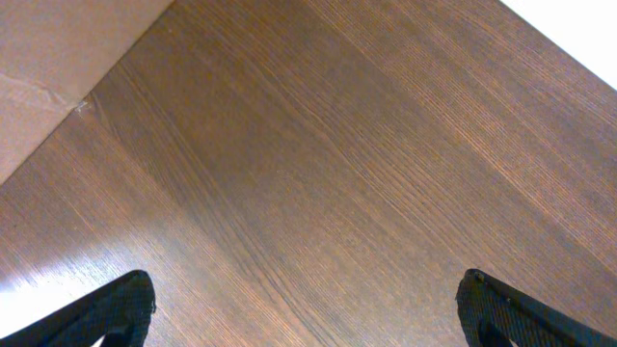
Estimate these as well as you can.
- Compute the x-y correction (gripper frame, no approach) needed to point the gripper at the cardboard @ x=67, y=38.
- Move 25.9 centimeters left and 5.7 centimeters up.
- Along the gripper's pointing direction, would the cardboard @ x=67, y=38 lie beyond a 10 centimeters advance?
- Yes
